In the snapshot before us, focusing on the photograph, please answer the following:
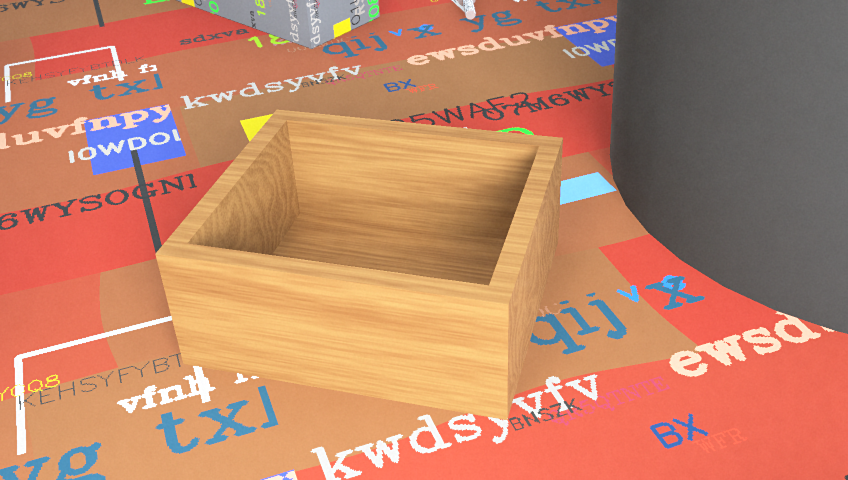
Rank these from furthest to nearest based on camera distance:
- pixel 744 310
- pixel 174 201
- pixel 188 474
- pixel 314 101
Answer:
pixel 314 101, pixel 174 201, pixel 744 310, pixel 188 474

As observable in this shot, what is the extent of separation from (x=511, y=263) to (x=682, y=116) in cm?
7.7

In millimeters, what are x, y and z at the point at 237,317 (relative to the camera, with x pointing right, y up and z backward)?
(-49, -20, -253)

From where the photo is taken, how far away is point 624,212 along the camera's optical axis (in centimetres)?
32.2

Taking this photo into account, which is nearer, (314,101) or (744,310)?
(744,310)

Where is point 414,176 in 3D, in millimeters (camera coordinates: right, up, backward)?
(-3, 20, -303)

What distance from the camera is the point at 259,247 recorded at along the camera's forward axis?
296 millimetres

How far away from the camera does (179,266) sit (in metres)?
0.248

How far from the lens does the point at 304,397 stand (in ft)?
0.846

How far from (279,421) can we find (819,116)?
0.158 m

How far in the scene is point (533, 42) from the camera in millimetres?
436

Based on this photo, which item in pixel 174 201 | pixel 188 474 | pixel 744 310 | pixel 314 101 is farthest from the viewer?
pixel 314 101

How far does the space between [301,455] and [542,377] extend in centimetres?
6.8

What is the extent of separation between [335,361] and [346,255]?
5.8 cm

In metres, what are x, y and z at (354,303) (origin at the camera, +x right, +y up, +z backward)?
(-0.017, -0.016, -0.239)

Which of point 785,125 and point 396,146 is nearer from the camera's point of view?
point 785,125

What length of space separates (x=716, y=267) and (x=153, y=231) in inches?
7.22

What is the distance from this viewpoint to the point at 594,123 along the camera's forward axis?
373 mm

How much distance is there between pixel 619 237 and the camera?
311 mm

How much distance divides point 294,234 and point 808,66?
0.535ft

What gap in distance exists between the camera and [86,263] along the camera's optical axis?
31.2 centimetres

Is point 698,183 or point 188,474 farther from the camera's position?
point 698,183

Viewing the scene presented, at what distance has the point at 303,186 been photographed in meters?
0.318
